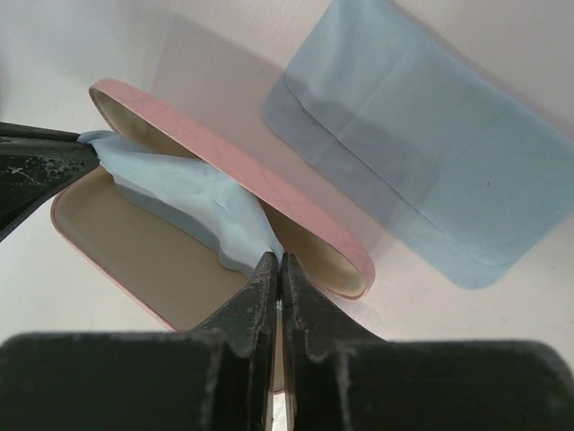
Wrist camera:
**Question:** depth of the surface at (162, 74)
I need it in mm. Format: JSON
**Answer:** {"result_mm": 218}

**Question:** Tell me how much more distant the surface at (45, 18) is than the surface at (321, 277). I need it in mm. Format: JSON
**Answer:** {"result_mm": 55}

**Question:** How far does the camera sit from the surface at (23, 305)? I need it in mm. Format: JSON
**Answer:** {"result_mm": 296}

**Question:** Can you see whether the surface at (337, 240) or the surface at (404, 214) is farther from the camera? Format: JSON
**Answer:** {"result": "surface at (404, 214)"}

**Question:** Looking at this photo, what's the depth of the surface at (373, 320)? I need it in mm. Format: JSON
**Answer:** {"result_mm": 195}

